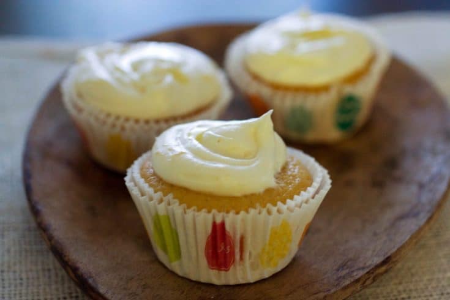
Question: Pick the farther one: the paper cupcake liner at [226, 231] or the frosting swirl at [146, 78].
Answer: The frosting swirl.

Question: What distance is the golden cupcake crumb at [210, 202] from the camera at?
Answer: 300 millimetres.

Question: How wide is the cupcake at [226, 199], so I know how far to open the claw?
Answer: 67 millimetres.

Question: What is the depth value of the cupcake at [226, 199]?
Answer: 300 millimetres.

Question: Quick question, how long is the frosting swirl at [146, 78]?
Answer: 63 millimetres.

Question: What does the golden cupcake crumb at [210, 202] measure lengthwise?
Answer: 54 millimetres.

